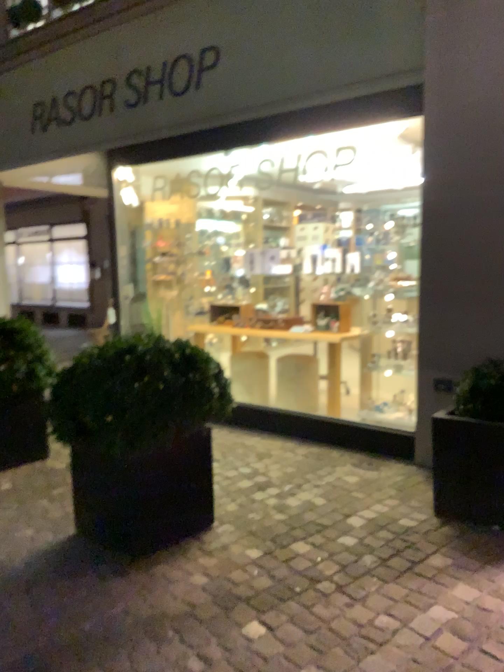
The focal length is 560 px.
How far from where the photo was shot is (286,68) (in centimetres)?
393

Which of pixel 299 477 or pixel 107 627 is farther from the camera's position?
pixel 299 477

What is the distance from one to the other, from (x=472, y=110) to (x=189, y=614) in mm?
2927

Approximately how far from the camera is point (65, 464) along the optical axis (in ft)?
12.4

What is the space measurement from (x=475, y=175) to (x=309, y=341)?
2029 millimetres

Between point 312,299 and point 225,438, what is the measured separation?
1487 millimetres

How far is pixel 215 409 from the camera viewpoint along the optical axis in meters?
2.65

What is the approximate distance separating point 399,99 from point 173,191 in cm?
211

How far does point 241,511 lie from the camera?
9.71ft

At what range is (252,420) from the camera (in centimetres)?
455

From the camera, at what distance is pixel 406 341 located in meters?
4.42

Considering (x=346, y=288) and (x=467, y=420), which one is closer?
(x=467, y=420)

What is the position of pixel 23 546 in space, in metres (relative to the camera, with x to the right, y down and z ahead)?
(-1.08, 1.04, 2.69)

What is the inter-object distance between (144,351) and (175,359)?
0.14m

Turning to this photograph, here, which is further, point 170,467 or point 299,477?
point 299,477

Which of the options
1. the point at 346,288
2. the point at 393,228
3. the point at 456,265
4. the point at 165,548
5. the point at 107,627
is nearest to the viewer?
the point at 107,627

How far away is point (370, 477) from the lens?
3336 millimetres

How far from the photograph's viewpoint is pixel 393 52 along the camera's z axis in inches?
136

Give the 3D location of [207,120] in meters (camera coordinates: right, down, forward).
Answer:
(-0.34, -1.63, 4.41)

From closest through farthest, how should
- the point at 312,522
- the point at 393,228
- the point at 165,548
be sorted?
1. the point at 165,548
2. the point at 312,522
3. the point at 393,228

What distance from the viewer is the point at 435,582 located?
87.8 inches

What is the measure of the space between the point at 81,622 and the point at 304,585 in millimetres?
854

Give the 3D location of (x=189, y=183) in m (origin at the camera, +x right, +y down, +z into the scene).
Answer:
(-0.52, -1.22, 4.75)
